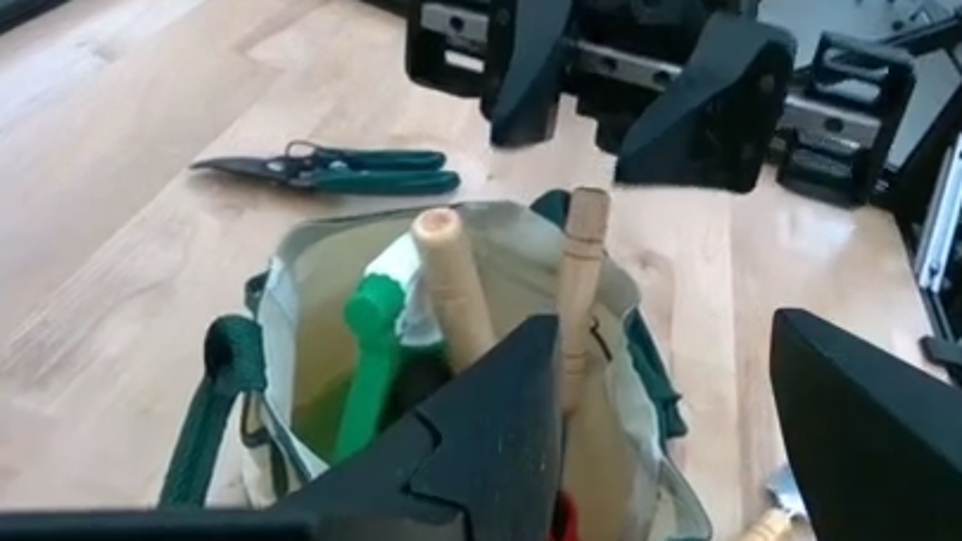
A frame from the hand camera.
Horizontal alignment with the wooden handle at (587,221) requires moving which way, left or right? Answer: left
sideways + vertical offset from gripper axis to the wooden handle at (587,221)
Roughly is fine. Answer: left 1 cm and down 5 cm
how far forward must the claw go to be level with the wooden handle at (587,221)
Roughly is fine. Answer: 19 cm
